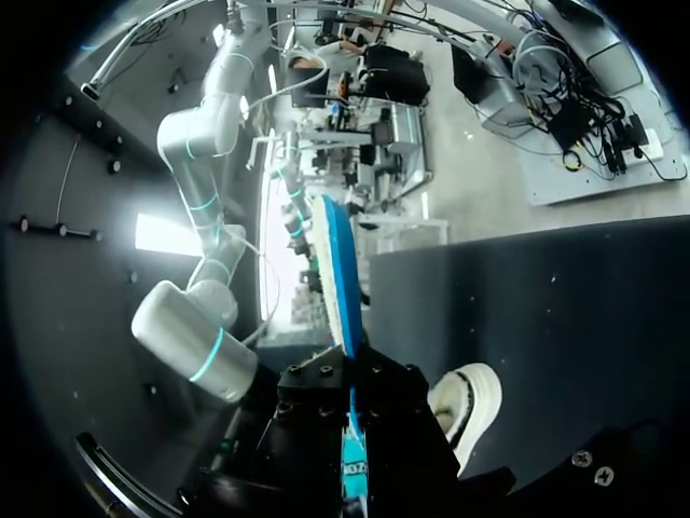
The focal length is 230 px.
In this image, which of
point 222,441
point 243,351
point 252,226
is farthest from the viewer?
point 252,226

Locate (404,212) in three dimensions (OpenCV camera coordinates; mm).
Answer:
(547, -568, 2284)

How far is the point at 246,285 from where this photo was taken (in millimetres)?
4824

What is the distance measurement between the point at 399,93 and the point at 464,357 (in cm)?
214.4

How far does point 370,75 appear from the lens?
137.7 centimetres

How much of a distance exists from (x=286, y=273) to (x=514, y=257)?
514.4cm

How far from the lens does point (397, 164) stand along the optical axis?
7.053 ft

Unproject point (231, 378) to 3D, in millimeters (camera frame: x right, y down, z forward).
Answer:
(-163, 150, 248)

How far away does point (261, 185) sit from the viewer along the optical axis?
15.270ft

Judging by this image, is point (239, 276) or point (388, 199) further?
point (239, 276)

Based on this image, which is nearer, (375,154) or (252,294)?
(375,154)

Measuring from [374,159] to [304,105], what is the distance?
3.146 feet

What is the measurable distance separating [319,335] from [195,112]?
202.1 cm

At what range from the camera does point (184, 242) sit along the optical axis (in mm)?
1816

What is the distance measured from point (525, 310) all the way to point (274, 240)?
5112 mm

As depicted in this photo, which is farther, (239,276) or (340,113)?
(239,276)

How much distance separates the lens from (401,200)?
7.688ft

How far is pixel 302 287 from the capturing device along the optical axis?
532.3 cm

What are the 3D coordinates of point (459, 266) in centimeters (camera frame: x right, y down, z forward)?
(15.0, -0.1, 29.4)

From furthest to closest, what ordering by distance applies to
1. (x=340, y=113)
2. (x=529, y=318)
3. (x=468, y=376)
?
(x=340, y=113)
(x=468, y=376)
(x=529, y=318)

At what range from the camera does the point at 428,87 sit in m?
1.47

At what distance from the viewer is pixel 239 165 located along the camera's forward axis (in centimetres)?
439.0

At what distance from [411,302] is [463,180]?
120.3 centimetres
